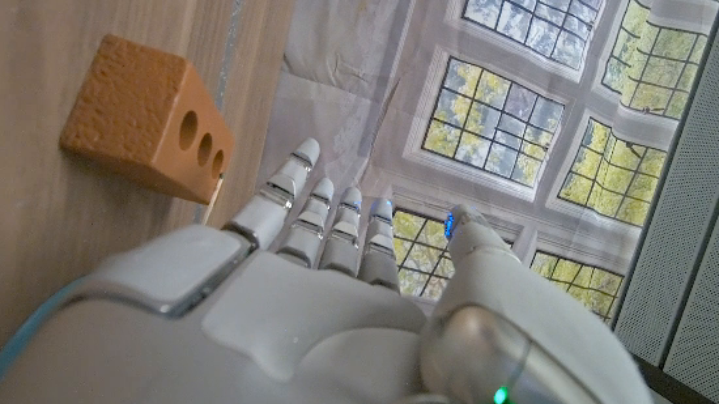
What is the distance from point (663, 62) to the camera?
25.51 inches

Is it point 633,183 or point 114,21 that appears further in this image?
point 633,183

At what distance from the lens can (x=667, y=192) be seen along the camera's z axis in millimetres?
1187

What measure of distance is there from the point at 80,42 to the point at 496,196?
2.048 feet

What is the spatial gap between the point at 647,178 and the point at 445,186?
50.2cm

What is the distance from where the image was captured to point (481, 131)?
1.872 ft

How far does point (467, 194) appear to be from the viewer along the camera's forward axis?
1.932 ft

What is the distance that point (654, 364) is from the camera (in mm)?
1137

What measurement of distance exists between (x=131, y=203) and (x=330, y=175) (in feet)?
1.239

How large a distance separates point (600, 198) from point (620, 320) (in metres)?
0.952

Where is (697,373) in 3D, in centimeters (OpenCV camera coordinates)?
(117.2, 55.0, 102.6)

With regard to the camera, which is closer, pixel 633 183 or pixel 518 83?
pixel 518 83

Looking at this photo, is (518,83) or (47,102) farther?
(518,83)

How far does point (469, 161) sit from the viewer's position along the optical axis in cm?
57.7

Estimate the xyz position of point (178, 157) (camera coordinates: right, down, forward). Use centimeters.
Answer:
(-9.3, -2.1, 14.8)

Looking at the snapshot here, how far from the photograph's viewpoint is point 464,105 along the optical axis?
0.557 m

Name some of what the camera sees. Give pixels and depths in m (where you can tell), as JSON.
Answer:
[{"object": "thin pale stick", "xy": [216, 192]}, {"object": "block", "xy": [141, 123], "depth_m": 0.130}]

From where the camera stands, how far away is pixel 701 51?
2.072 feet
